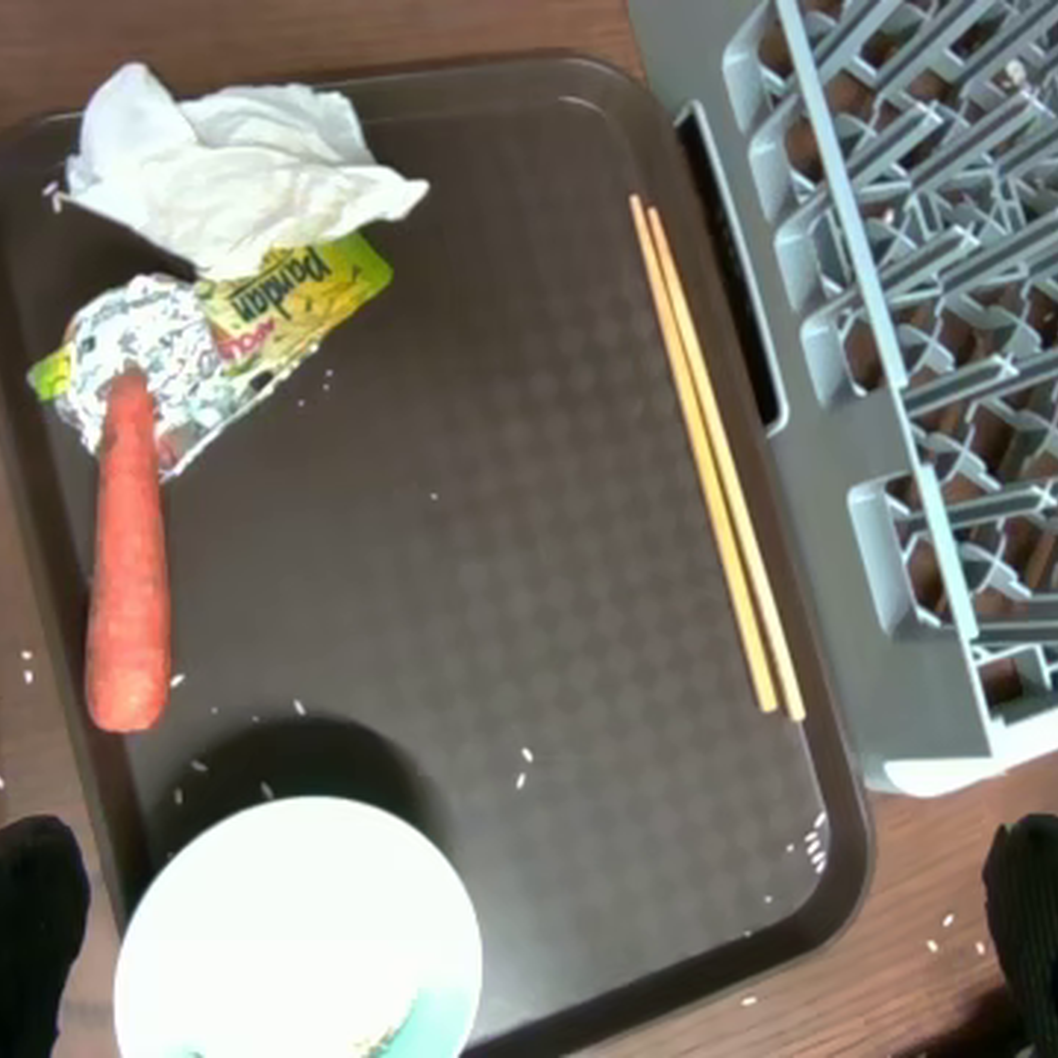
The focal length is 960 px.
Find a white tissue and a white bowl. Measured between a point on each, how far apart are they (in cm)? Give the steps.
White tissue: at (236, 174), depth ≈ 36.9 cm
White bowl: at (304, 941), depth ≈ 35.1 cm
Gap across the image ≈ 29.2 cm
Depth gap = 36.9 - 35.1 = 1.8 cm
Straight-line distance = √(gap across the image² + depth gap²) = √(29.2² + 1.8²) = 29.3 cm
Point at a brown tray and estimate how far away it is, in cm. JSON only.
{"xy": [448, 574], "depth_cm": 39.3}
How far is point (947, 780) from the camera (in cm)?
39.8
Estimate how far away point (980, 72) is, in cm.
47.3
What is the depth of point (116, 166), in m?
0.367
